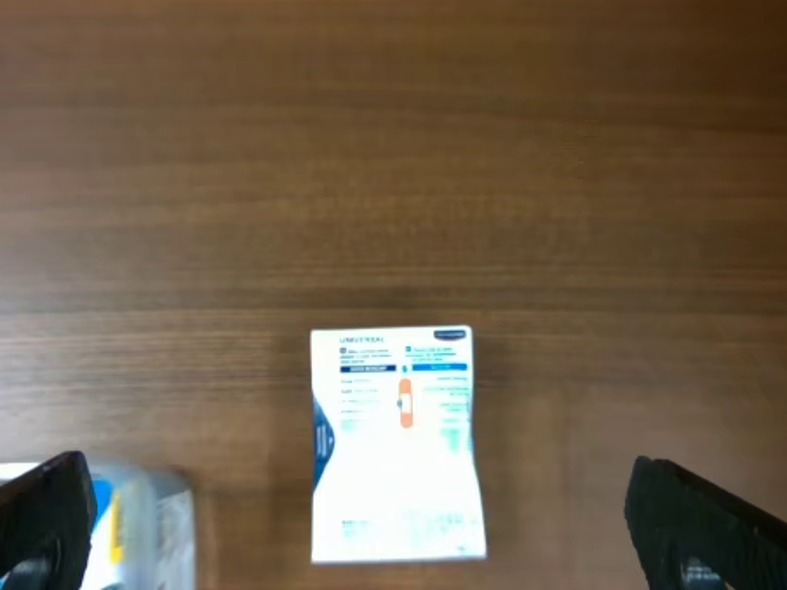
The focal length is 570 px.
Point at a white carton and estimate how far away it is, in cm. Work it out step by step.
Pixel: (397, 486)
Opposite edges: (316, 446), (471, 442)
Size in pixels = sqrt((471 - 316)^2 + (446 - 442)^2) = 155 px
Real size: about 7.3 cm
Distance from the camera = focal length * real size / size in pixels = 570 * 7.3 / 155 = 26.8 cm
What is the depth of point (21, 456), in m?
0.298
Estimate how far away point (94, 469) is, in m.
0.287
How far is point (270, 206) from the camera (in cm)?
34.1
